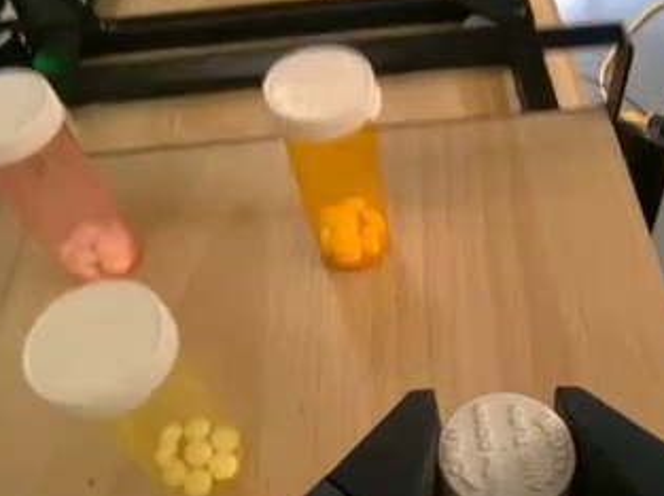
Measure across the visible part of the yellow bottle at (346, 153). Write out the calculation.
Physical size ≈ 2.3 cm
Opposite edges: (293, 172), (377, 143)
Size in the image = √((377 − 293)² + (172 − 143)²) = 89 px
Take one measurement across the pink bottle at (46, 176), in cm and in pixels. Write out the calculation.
Physical size ≈ 2.3 cm
Opposite edges: (7, 203), (84, 151)
Size in the image = √((84 − 7)² + (203 − 151)²) = 93 px
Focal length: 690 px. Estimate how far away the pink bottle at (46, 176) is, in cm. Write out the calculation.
Distance from the camera = focal length × physical size ÷ size in the image = 690 × 2.3 ÷ 93 = 17.1 cm
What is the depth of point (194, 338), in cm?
19.5
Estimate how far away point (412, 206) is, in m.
0.219
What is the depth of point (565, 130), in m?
0.234
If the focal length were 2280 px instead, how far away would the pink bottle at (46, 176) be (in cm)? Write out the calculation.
Distance from the camera = focal length × physical size ÷ size in the image = 2280 × 2.3 ÷ 93 = 56.4 cm
